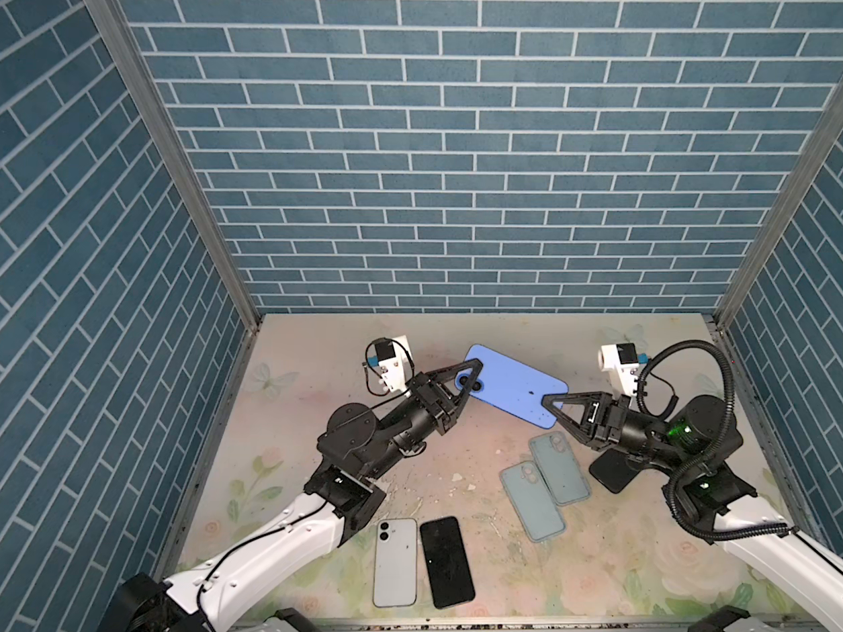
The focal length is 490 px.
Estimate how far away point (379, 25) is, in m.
0.78
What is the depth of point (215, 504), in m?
0.94
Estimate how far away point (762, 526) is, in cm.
53.7
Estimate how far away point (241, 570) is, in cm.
47.0
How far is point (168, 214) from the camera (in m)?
0.95
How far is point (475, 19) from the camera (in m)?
0.78
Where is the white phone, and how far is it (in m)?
(395, 540), 0.881 m
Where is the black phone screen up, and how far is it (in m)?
(442, 542), 0.893 m
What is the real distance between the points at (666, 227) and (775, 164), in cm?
22.1
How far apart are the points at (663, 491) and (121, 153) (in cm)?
97.3
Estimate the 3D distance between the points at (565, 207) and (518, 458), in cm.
52.7
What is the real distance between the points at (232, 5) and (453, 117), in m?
0.38
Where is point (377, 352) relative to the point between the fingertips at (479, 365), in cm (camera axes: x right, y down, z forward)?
-13.9, -1.7, -0.8
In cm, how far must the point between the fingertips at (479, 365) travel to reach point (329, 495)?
25.5
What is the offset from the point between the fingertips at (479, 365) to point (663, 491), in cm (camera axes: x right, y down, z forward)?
22.5, 15.5, -7.1
